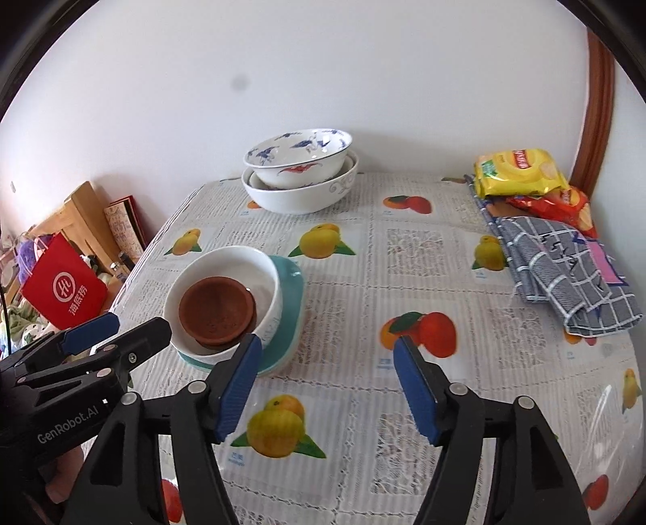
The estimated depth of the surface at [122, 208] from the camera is 559 mm.
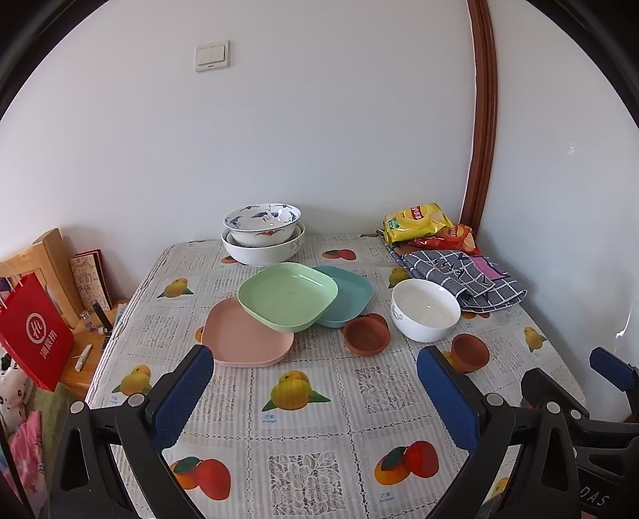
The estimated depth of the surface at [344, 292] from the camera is 472 mm.
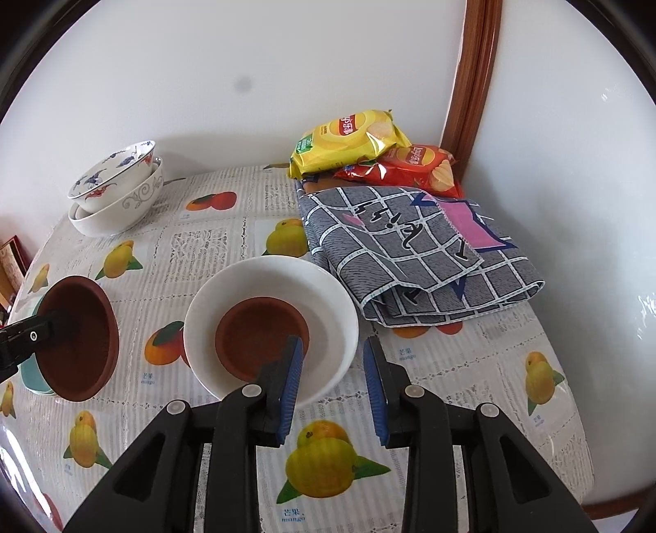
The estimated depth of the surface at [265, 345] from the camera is 182 mm.
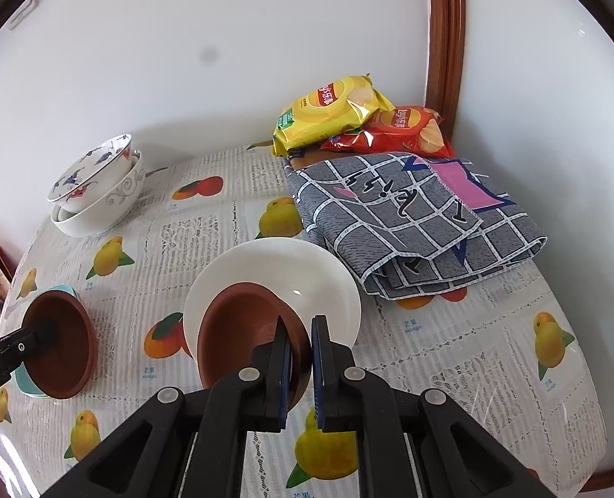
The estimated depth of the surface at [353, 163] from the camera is 298 mm.
